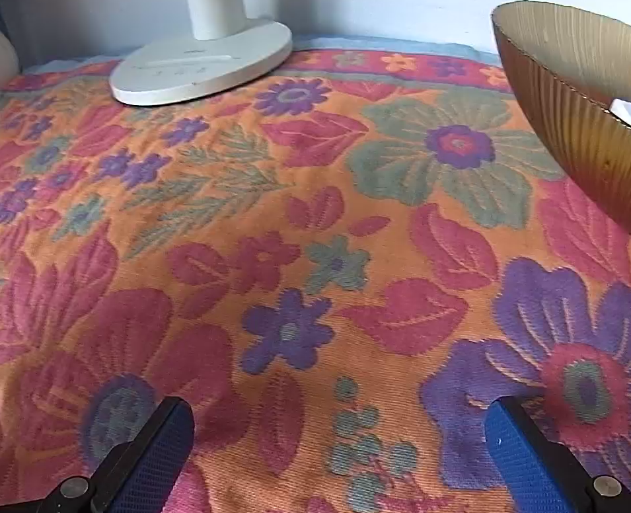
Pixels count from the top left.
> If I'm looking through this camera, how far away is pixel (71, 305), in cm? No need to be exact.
roughly 15 cm
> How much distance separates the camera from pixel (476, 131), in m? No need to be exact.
roughly 0.22 m
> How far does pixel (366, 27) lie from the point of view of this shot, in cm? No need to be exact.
roughly 36 cm
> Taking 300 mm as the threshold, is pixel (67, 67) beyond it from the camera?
yes
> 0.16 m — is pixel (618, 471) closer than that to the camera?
yes
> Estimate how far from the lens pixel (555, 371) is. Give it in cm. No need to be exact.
roughly 12 cm
